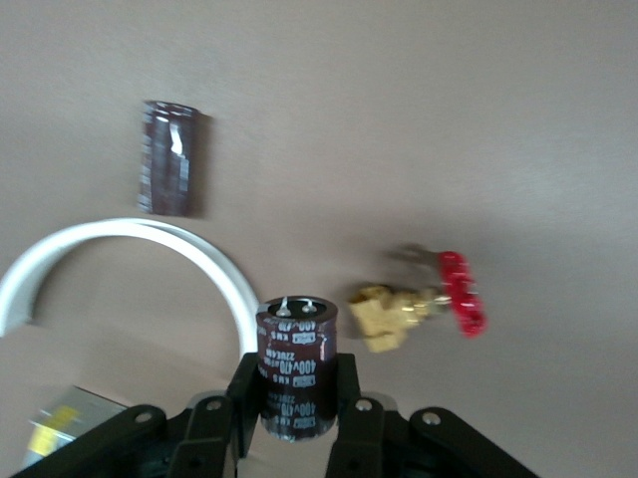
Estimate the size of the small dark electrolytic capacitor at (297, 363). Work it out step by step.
Physical span ≈ 5.0 cm
Endpoints: (297, 296), (297, 440)
Span in pixels = 440 - 296 = 144 px
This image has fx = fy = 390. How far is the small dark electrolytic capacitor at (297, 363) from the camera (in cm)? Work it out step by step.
Depth = focal length × physical span / span in pixels = 390 × 5.0 / 144 = 13.5 cm
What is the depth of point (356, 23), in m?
0.222
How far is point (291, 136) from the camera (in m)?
0.233
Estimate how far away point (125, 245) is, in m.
0.245
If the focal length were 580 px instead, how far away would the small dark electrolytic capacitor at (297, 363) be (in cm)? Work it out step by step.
Depth = focal length × physical span / span in pixels = 580 × 5.0 / 144 = 20.1 cm
